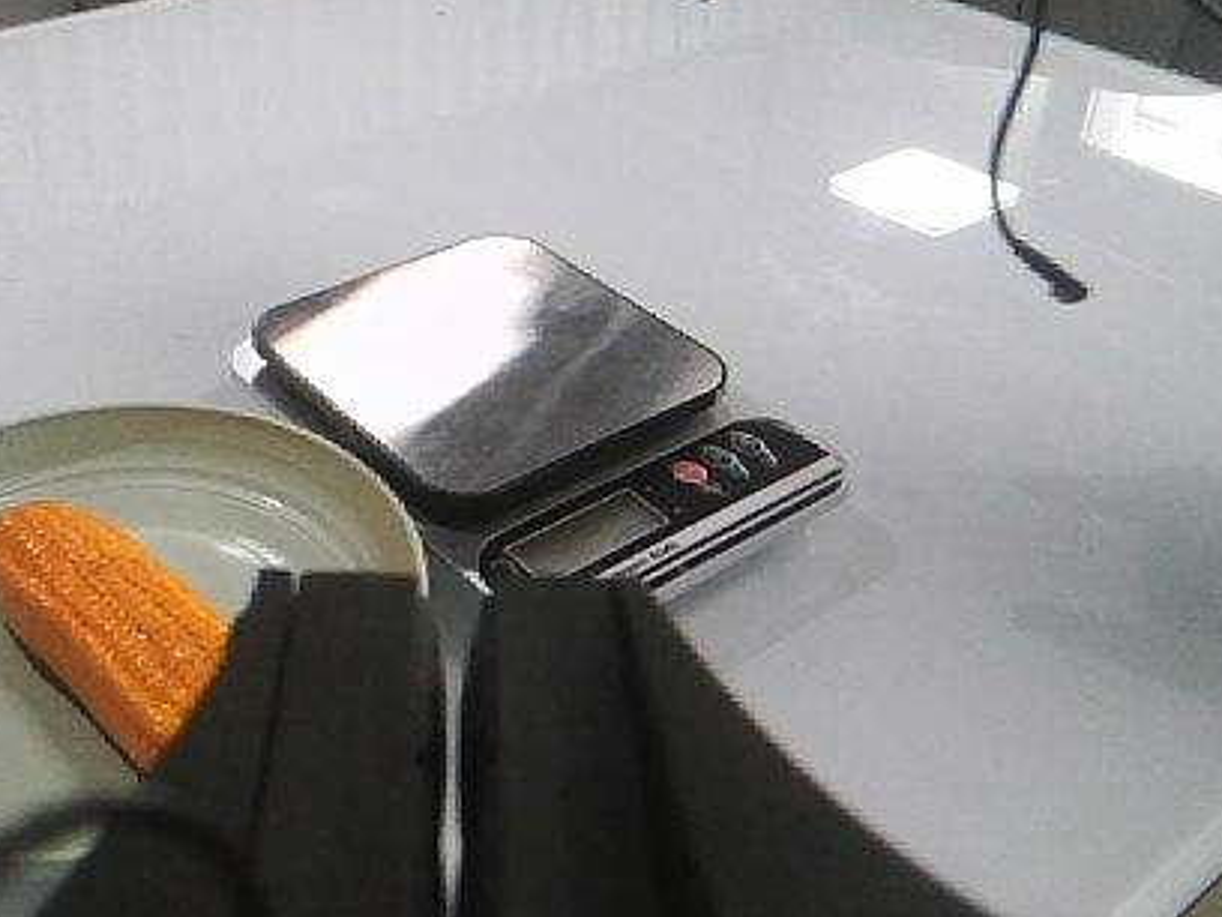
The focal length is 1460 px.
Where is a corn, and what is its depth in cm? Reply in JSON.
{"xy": [112, 621], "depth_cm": 41.0}
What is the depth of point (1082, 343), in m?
0.630
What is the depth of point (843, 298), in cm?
65.8
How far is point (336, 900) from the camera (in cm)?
7.6
